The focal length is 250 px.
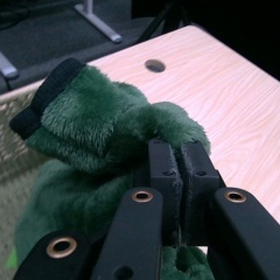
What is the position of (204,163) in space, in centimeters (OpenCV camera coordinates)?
(2.2, 0.8, 8.6)

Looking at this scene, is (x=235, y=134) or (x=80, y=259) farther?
(x=235, y=134)

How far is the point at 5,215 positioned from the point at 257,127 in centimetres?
48.1

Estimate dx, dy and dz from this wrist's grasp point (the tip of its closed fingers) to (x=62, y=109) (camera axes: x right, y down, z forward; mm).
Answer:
(-58, -25, 32)

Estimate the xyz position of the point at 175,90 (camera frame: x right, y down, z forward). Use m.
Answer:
(0.079, -0.109, 0.554)

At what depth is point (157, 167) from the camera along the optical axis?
0.09 meters

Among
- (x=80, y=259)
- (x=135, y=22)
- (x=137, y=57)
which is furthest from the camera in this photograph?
(x=135, y=22)

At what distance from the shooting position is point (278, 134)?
0.52 metres

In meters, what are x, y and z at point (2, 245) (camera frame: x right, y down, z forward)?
(-0.170, 0.131, 0.319)

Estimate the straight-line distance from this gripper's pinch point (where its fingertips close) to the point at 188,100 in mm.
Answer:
446

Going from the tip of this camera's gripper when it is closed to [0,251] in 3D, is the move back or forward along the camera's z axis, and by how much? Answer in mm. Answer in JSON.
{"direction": "forward", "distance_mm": 202}

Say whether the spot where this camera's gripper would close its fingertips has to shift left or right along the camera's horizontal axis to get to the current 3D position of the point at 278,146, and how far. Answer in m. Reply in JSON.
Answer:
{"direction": "right", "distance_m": 0.267}

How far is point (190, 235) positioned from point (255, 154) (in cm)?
44.5

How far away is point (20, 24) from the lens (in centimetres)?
173.9

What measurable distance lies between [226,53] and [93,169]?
0.65 m

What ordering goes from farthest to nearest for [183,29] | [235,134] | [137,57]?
[183,29], [137,57], [235,134]

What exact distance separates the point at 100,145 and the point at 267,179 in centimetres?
40.8

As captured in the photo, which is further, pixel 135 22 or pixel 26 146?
pixel 135 22

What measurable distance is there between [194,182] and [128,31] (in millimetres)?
2038

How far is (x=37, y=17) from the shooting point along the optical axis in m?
1.83

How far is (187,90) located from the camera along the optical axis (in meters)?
0.56

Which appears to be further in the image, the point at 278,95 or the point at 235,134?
the point at 278,95

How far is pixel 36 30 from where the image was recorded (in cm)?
172.8

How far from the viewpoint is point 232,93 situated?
0.58 meters

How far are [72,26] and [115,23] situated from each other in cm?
32.6

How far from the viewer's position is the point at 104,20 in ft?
6.46

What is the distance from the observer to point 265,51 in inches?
61.44
